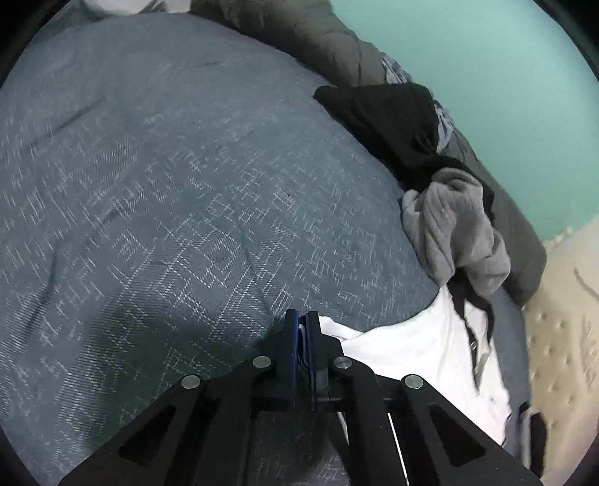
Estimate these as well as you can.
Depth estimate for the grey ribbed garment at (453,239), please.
0.308 m
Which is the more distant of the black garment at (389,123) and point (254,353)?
the black garment at (389,123)
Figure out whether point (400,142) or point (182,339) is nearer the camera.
point (182,339)
